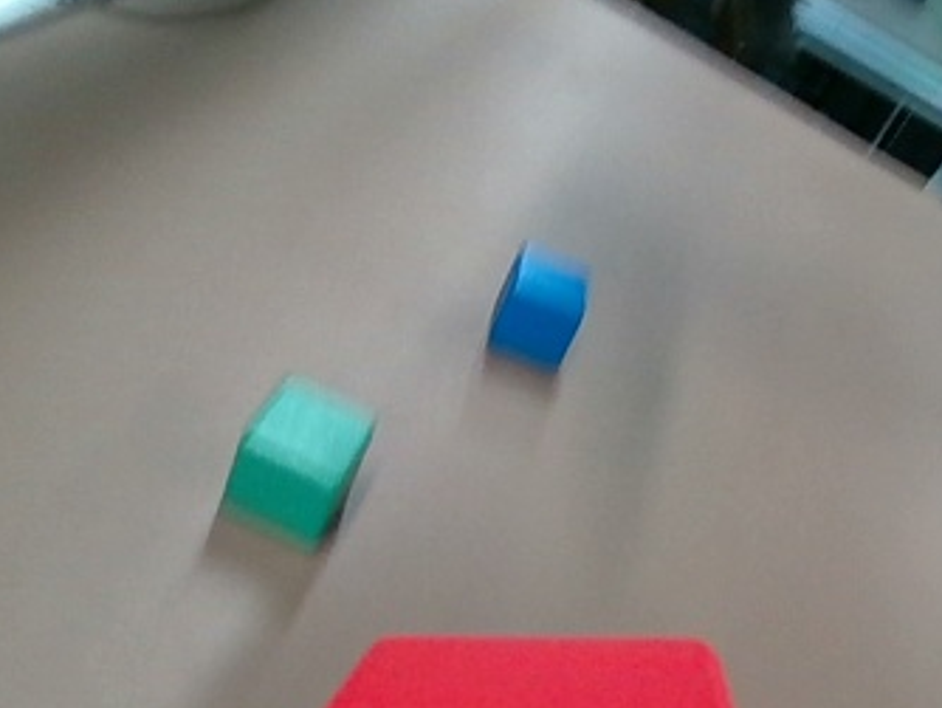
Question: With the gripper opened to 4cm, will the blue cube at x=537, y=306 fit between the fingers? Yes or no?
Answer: no

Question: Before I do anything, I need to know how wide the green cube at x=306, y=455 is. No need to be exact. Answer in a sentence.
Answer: To grasp the green cube at x=306, y=455, the gripper must open about 5cm.

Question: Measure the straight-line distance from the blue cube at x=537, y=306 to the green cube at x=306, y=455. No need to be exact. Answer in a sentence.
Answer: A straight line from the blue cube at x=537, y=306 to the green cube at x=306, y=455 would be 23cm long.

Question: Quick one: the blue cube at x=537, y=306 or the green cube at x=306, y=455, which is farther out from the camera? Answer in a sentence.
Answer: Between the green cube at x=306, y=455 and the blue cube at x=537, y=306, the more distant from the lens is the blue cube.

